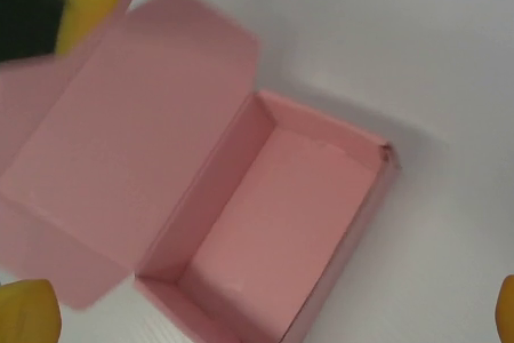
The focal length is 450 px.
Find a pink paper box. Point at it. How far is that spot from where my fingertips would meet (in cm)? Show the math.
Where the fingertips would meet: at (280, 300), depth ≈ 9.4 cm
Pink paper box: at (134, 154), depth ≈ 28.4 cm
Ahead = object depth - fingertip depth = 28.4 - 9.4 = 19.0 cm
Right of the fingertips ≈ -9.1 cm
Down from the fingertips ≈ -2.0 cm
Distance = sqrt(ahead^2 + right^2 + down^2) = sqrt(19.0^2 + (-9.1)^2 + (-2.0)^2) = 21.2 cm
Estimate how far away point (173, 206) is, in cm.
28.2
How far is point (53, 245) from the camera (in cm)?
27.2
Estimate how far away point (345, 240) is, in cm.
26.1
